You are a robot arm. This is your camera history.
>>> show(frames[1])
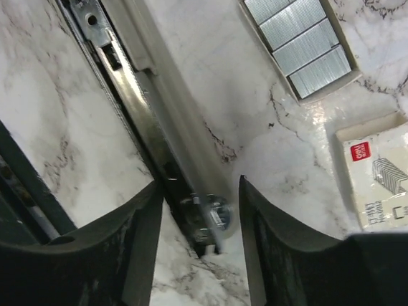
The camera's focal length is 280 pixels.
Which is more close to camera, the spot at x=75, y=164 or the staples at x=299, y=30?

The staples at x=299, y=30 is closer.

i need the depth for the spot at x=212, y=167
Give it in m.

That's 0.158 m.

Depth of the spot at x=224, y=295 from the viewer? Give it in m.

Looks like 0.196 m.

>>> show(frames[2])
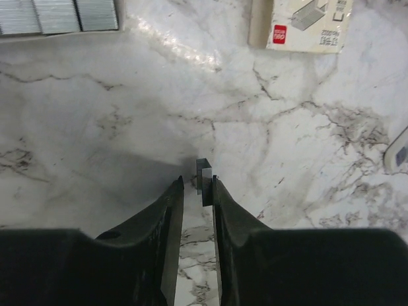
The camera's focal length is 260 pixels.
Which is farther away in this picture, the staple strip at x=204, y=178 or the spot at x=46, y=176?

I'd go with the staple strip at x=204, y=178.

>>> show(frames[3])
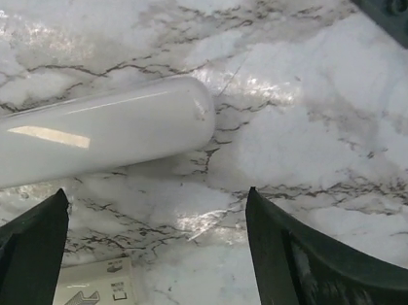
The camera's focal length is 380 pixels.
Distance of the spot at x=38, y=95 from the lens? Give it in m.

Roughly 0.179 m.

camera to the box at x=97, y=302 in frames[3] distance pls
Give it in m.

0.189 m or so.

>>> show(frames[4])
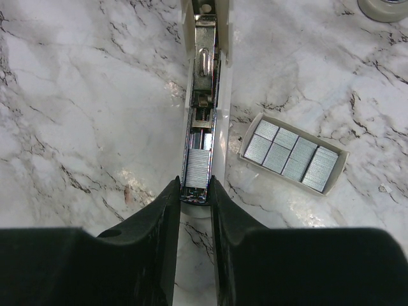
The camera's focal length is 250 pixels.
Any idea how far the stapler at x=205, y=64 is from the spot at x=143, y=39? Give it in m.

approx 0.080 m

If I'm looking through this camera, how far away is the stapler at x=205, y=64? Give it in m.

The stapler at x=205, y=64 sits about 0.133 m away.

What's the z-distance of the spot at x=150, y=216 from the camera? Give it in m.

Maybe 0.092 m.

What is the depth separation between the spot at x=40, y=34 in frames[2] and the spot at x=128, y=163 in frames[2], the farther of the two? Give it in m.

My estimate is 0.041 m.

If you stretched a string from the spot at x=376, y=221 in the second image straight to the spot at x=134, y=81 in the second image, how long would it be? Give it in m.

My estimate is 0.318 m.

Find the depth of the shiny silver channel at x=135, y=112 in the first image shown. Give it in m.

I'd estimate 0.138 m.

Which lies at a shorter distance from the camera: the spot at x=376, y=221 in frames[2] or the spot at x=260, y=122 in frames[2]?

The spot at x=260, y=122 in frames[2].

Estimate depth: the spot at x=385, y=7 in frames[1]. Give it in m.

Roughly 0.119 m.

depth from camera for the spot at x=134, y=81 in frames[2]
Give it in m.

Around 0.120 m.

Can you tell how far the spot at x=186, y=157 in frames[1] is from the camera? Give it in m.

I'd estimate 0.142 m.

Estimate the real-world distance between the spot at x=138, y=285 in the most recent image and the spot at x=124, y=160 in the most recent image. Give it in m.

They're about 0.121 m apart.

